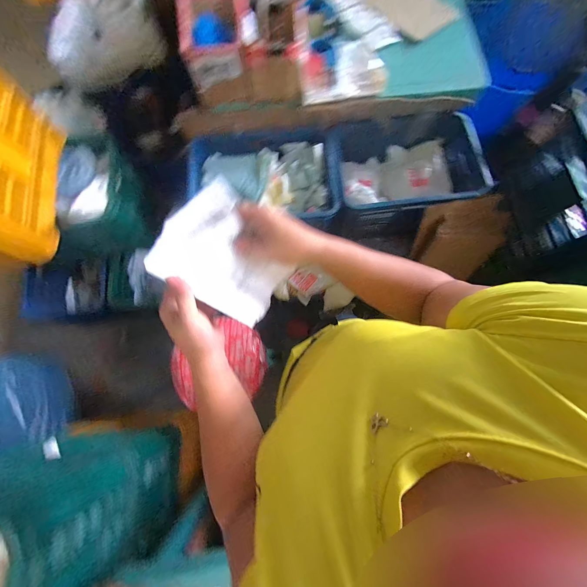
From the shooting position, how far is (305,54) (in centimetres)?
77.3

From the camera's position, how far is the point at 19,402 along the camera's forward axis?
0.920 meters

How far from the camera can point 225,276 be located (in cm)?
33.3

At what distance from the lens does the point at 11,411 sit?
881 mm

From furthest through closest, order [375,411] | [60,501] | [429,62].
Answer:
[429,62] > [60,501] > [375,411]

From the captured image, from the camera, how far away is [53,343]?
118.2 cm

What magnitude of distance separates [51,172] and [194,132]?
51.2 cm

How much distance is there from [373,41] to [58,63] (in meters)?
1.608

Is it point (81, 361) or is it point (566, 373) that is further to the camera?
point (81, 361)

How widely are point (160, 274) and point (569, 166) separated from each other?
1.001 meters

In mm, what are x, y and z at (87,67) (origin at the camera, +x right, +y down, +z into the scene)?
(-1162, -1275, 1395)

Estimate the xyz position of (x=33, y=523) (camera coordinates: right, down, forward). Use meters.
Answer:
(-0.455, 0.403, 0.433)

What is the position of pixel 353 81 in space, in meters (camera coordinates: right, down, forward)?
(0.193, -0.679, 0.793)

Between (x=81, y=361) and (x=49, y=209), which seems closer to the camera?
(x=49, y=209)

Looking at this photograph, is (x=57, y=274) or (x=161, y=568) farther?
(x=57, y=274)

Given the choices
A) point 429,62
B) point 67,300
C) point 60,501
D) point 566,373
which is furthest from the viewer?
point 67,300

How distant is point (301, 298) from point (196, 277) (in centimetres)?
78.6

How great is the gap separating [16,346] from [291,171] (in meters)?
1.342

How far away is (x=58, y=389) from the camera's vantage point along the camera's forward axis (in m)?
1.077

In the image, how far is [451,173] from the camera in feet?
3.350

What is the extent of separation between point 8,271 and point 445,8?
6.993 feet

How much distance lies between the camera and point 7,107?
720mm

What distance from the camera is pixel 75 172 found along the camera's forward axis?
37.48 inches
